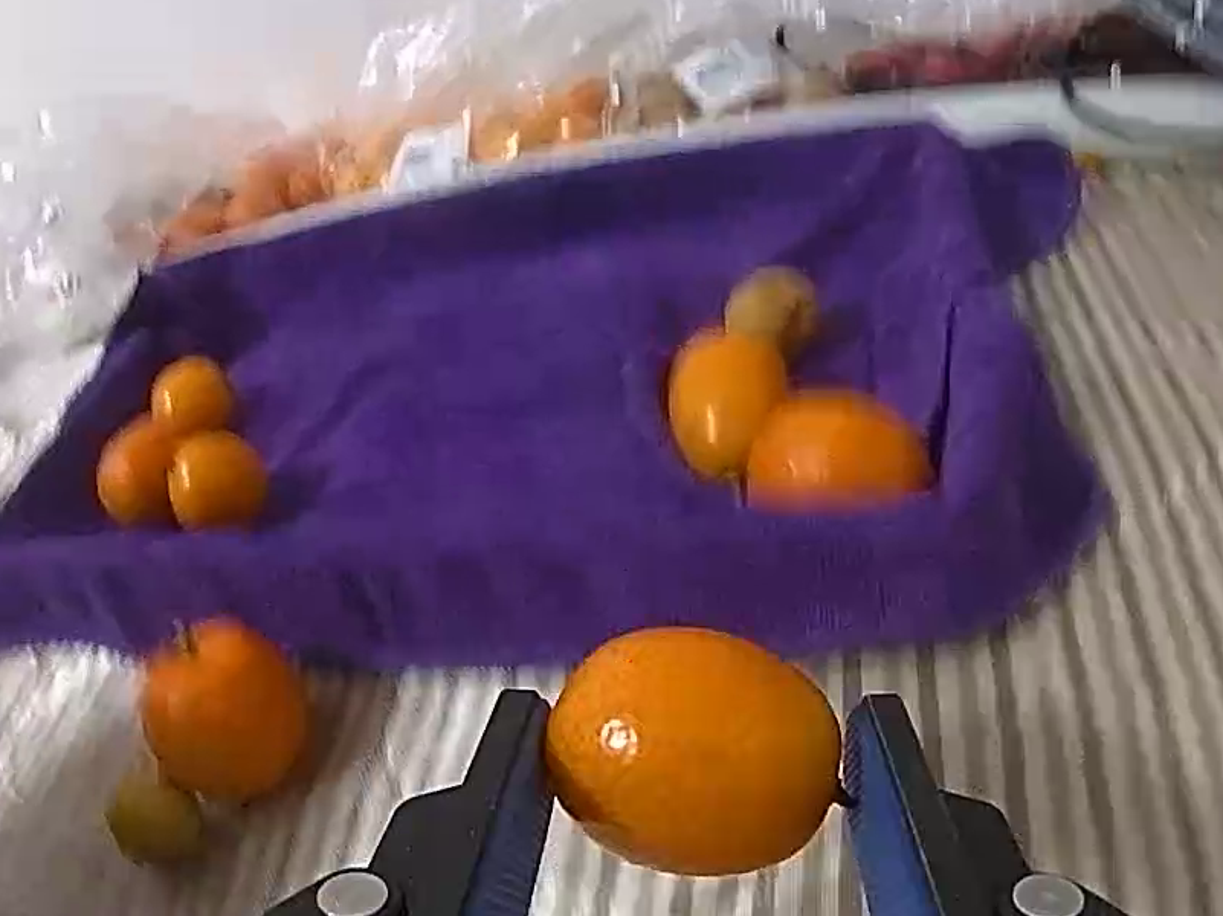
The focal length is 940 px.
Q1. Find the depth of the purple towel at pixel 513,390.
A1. 29.9 cm

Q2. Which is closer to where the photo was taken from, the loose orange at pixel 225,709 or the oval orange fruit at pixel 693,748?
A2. The oval orange fruit

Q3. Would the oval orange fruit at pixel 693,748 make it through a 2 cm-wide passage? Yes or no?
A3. No

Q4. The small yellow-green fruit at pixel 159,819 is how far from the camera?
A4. 18.7 cm

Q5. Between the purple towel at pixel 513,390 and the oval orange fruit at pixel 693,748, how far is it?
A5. 21.2 cm

